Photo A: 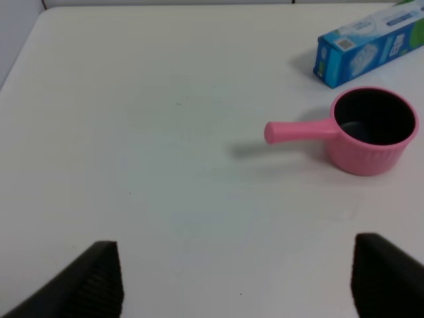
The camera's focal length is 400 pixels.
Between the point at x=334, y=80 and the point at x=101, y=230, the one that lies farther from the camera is the point at x=334, y=80.
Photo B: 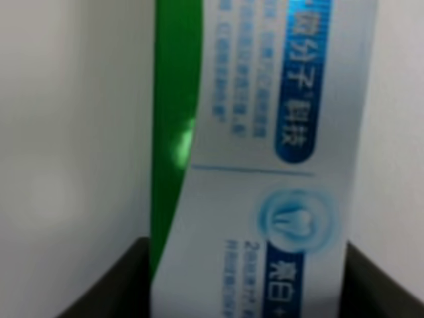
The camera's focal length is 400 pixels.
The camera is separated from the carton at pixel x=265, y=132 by 0.089 m.
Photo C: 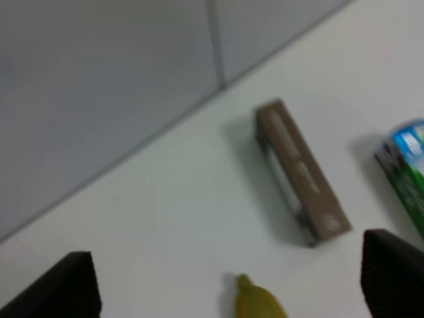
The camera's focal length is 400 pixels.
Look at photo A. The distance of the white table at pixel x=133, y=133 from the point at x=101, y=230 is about 0.134 m.
